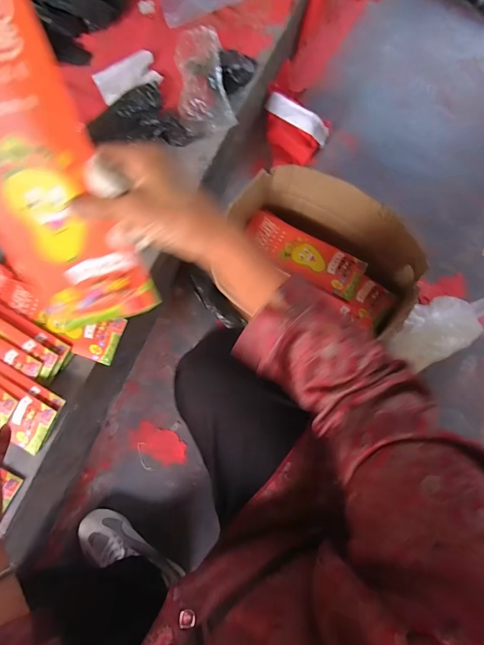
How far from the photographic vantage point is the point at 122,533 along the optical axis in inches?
25.23

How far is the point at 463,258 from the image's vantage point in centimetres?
81.4

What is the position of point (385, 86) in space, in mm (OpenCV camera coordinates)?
(461, -757, 1045)

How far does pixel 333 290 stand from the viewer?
0.619 meters

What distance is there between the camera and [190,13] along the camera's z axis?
33.38 inches

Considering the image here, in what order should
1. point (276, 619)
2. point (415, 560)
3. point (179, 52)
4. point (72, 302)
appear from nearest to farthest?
point (415, 560) → point (276, 619) → point (72, 302) → point (179, 52)

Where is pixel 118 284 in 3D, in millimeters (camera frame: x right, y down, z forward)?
(-111, -34, 293)

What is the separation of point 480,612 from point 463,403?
2.485ft

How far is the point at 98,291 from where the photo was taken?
292 mm

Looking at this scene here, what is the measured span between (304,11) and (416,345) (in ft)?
3.239

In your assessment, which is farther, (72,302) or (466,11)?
(466,11)

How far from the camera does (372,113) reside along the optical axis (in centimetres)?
102.3

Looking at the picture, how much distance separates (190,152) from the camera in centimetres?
73.0

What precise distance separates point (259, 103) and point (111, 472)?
3.235ft

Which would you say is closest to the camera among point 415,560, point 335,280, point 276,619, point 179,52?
point 415,560

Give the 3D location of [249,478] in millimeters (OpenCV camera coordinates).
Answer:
(8, 162, 336)

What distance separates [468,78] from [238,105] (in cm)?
78.7

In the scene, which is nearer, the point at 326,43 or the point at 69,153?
the point at 69,153

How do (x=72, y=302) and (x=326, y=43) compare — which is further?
(x=326, y=43)

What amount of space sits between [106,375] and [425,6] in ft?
5.072

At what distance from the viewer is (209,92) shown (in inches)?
29.61

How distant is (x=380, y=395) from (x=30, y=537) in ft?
2.328

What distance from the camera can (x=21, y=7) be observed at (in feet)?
0.600
